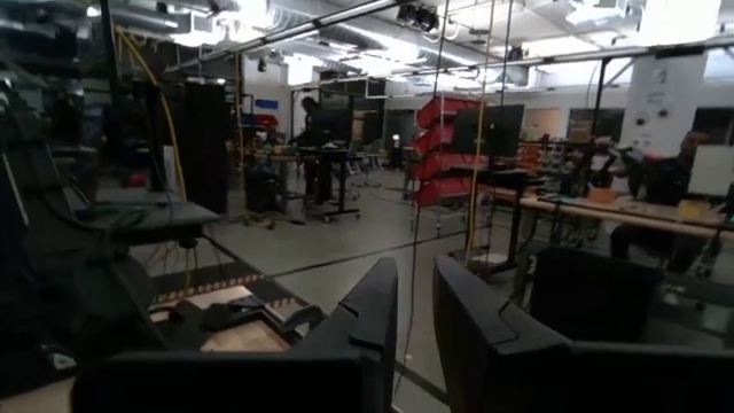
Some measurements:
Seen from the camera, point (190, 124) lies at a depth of 3.26 meters.
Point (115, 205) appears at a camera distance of 1.04 meters.
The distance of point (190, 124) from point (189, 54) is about 2.19 meters.
